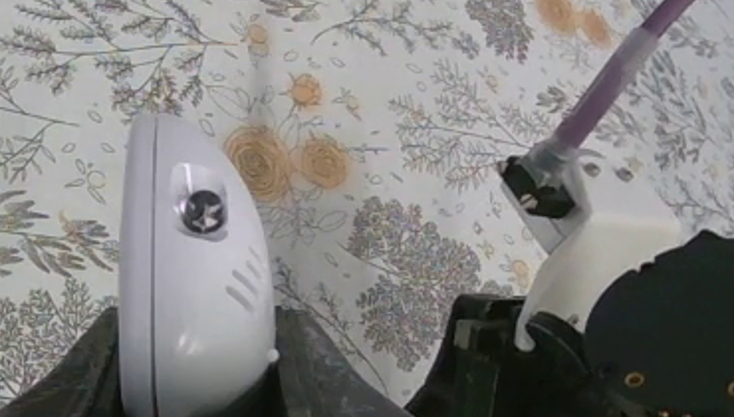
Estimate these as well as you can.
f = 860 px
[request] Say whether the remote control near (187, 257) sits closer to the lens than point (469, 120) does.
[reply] yes
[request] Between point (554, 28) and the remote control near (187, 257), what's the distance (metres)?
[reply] around 0.532 metres
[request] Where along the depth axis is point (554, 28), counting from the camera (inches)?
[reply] around 23.7 inches
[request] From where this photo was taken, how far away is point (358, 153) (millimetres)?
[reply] around 457 millimetres
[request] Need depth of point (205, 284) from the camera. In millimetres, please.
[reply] around 107 millimetres
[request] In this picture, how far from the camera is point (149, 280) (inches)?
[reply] around 4.1 inches
